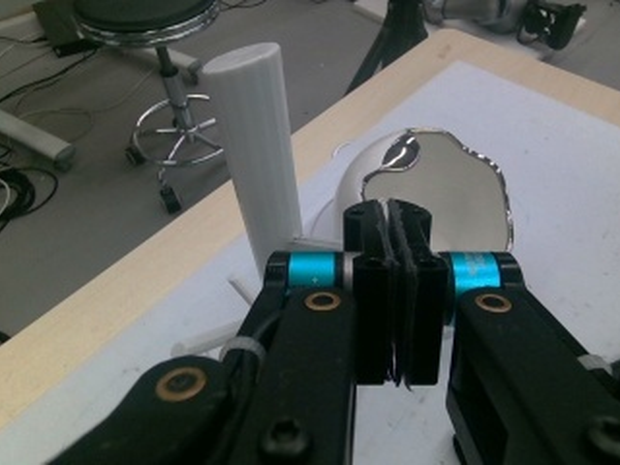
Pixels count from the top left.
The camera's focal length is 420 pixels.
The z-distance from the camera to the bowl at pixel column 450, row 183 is 0.33 m.
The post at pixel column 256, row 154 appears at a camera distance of 0.12 m.
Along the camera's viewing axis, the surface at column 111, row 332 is 0.36 m out.
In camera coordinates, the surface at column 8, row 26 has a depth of 1.98 m.
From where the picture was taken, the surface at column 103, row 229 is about 1.25 m away.
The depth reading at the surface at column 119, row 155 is 1.43 m.
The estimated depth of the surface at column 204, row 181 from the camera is 1.33 m.
